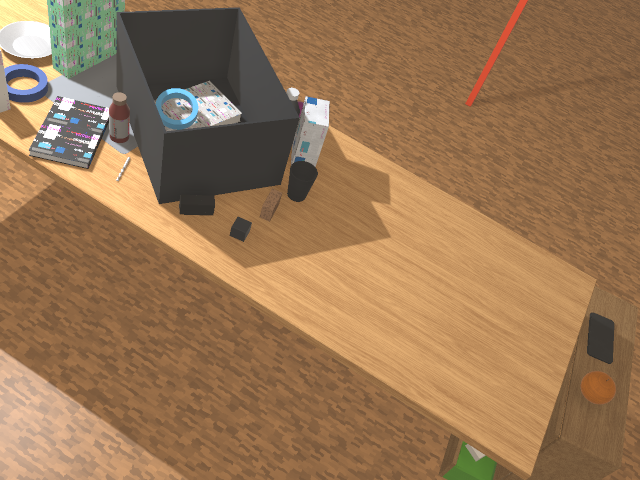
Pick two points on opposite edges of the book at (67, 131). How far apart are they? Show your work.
Physical size ~ 13.2 cm
Edge pixels: (42, 125), (100, 139)
Apparent size = sqrt((100 - 42)**2 + (139 - 125)**2) = 60 px
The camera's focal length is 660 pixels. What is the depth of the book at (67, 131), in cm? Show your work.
Distance from the camera = focal length * physical size / apparent size = 660 * 13.2 / 60 = 145.2 cm
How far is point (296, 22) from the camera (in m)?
3.500
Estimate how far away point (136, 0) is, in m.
3.292
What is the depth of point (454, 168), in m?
3.088
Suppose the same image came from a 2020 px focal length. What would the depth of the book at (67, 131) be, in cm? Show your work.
Distance from the camera = focal length * physical size / apparent size = 2020 * 13.2 / 60 = 444.4 cm
